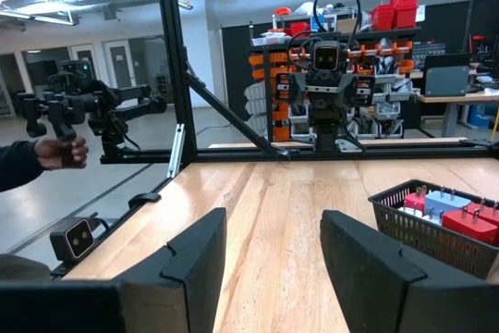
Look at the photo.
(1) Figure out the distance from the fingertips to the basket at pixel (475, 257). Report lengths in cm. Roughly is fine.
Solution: 33 centimetres
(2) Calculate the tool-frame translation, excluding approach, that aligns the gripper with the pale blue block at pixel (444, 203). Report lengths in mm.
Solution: 250 millimetres to the right, then 123 millimetres down
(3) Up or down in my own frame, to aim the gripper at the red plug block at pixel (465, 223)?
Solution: down
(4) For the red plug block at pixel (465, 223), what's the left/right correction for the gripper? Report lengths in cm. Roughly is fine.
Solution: 24 centimetres to the right
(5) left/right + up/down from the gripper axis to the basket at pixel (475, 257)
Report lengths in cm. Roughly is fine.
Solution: 24 centimetres to the right, then 15 centimetres down
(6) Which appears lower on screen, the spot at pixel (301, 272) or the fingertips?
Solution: the spot at pixel (301, 272)
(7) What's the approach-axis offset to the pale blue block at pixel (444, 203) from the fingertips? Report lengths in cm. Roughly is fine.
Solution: 25 centimetres
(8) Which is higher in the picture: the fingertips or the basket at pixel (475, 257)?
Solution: the fingertips
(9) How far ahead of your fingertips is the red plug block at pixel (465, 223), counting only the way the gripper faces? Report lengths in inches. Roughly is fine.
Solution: 8 inches
